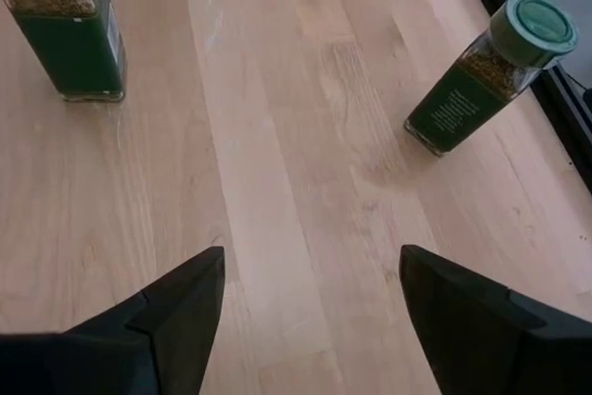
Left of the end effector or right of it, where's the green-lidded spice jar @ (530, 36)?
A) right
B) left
A) right

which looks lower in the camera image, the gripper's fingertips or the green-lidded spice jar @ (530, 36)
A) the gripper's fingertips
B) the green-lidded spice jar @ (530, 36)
A) the gripper's fingertips

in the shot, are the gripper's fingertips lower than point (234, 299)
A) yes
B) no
B) no

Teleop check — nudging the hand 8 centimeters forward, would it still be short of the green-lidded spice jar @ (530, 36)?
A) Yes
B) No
A) Yes

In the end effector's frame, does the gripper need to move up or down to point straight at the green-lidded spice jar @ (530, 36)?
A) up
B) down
A) up

